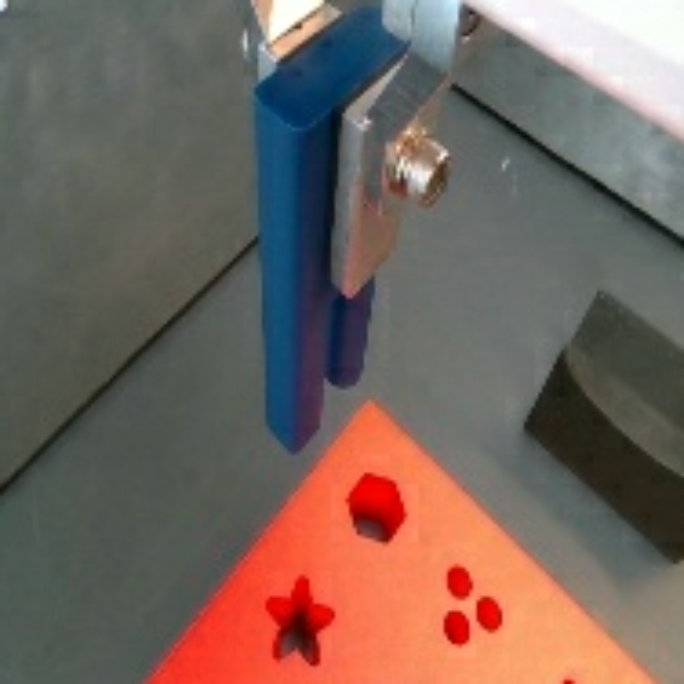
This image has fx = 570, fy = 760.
Question: whats closer to the camera pixel (638, 34) or pixel (70, 281)
Answer: pixel (638, 34)

Question: whats closer to the camera pixel (201, 485) or pixel (281, 514)
Answer: pixel (281, 514)

Question: whats closer to the camera pixel (150, 365) or pixel (649, 176)
Answer: pixel (150, 365)

